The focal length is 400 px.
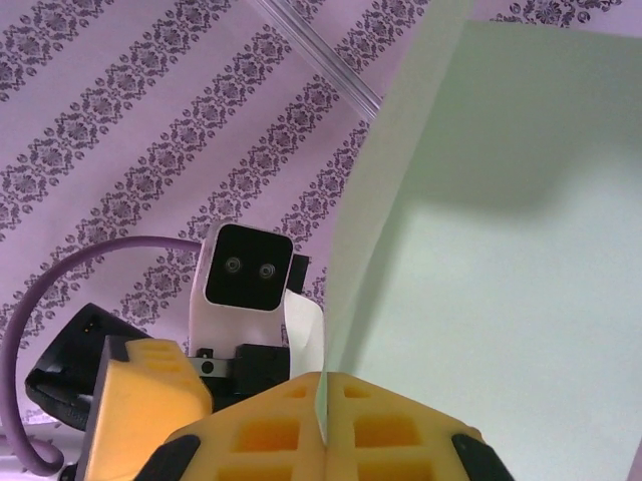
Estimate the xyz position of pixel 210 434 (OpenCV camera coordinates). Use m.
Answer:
(-0.018, 0.031, 0.064)

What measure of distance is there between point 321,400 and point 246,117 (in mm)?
759

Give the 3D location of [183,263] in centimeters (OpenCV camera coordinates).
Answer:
(-24.2, 3.2, 69.0)

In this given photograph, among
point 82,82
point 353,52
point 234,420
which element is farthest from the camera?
point 353,52

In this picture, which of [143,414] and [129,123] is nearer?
[143,414]

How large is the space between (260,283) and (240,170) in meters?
0.589

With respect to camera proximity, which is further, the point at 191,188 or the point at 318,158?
the point at 318,158

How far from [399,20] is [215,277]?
60.3cm

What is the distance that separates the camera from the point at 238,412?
7.2 cm

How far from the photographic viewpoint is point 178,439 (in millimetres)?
63

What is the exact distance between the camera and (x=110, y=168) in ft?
2.246

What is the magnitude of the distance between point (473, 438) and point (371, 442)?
18 mm

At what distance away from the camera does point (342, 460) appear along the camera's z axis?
5.8cm

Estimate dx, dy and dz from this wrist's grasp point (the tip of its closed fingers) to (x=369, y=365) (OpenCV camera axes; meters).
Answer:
(0.024, 0.025, 0.106)

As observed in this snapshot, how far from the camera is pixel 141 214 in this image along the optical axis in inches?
27.60

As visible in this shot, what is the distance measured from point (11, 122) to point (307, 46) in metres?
0.536

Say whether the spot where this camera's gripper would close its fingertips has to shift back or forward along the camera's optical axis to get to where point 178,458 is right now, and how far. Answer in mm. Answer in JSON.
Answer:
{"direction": "back", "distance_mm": 35}

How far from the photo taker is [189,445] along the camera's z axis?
6.1 cm

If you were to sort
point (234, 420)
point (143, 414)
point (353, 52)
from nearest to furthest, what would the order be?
point (234, 420)
point (143, 414)
point (353, 52)

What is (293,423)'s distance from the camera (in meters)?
0.070

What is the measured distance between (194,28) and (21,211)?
44.1 centimetres

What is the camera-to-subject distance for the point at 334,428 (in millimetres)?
66

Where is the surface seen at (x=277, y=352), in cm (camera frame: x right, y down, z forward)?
(-2.3, 5.7, 20.9)

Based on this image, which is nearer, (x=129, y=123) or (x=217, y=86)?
(x=129, y=123)

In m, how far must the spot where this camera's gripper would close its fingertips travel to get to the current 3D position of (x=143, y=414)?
0.058

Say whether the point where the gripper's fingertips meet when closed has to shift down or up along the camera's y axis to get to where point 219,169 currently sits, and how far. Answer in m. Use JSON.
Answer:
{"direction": "up", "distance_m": 0.178}

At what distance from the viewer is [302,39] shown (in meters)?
0.778
